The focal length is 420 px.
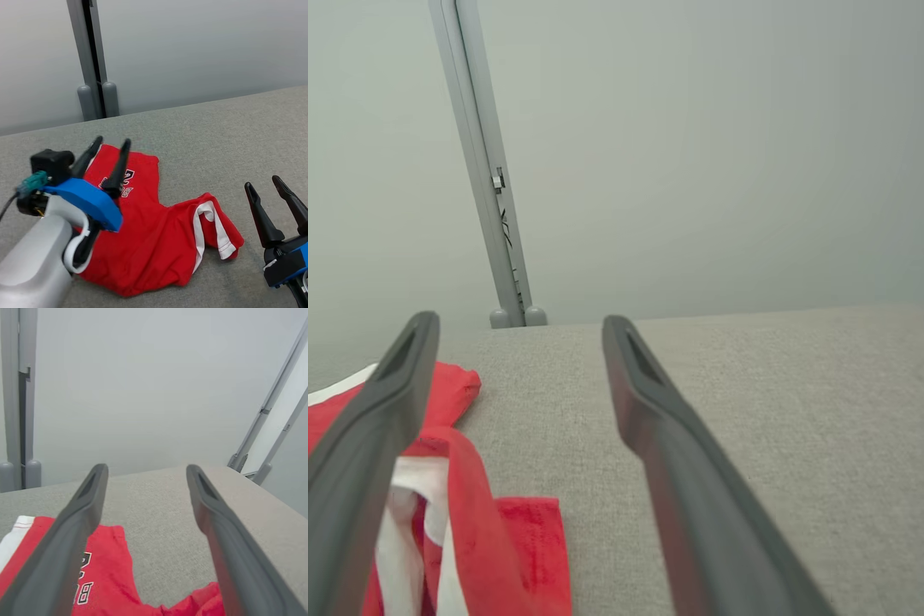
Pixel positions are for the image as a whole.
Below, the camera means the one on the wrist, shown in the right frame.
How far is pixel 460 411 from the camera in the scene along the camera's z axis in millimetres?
307

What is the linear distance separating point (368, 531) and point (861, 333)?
43.8 cm

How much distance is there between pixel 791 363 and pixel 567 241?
1.473ft

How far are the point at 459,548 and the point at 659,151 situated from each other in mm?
622

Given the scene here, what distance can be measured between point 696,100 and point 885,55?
23.6cm

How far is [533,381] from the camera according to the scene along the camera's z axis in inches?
14.38

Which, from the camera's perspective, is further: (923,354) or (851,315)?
(851,315)

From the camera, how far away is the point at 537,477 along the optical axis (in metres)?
0.270

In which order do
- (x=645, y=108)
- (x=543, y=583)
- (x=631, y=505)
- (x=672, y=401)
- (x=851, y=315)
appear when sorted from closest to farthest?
(x=672, y=401) → (x=543, y=583) → (x=631, y=505) → (x=851, y=315) → (x=645, y=108)

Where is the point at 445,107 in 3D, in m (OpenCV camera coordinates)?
(-0.265, -0.319, 0.622)

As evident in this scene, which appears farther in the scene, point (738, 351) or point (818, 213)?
point (818, 213)

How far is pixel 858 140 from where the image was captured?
0.653 meters

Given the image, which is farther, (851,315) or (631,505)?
(851,315)

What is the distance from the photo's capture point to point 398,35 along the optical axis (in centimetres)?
57.2

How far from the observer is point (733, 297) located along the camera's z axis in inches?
30.50

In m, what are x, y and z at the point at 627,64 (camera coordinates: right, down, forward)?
(0.017, -0.347, 0.605)

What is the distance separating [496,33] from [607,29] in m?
0.160

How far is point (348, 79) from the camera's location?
59.5 cm

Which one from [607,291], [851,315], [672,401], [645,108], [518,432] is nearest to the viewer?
[672,401]

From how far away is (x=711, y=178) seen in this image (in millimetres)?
681

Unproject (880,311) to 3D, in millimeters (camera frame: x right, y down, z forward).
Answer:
(252, 3, 459)

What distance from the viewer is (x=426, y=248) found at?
0.732m

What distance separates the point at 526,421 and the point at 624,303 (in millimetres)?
484
